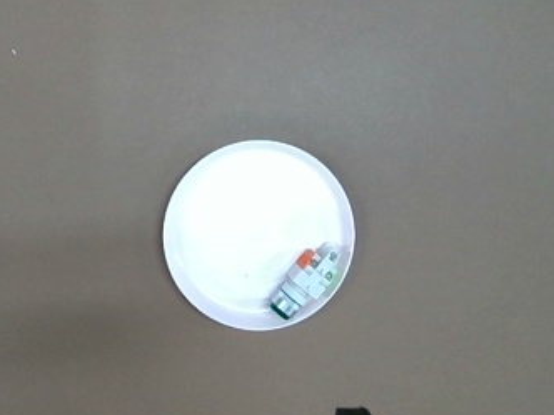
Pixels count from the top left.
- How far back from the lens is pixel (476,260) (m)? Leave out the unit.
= 0.675
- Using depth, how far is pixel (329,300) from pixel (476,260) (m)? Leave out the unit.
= 0.151
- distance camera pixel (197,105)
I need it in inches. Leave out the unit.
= 24.6
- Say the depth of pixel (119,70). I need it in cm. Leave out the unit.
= 61.2
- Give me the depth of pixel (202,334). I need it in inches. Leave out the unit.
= 25.4
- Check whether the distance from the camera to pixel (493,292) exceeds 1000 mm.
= no
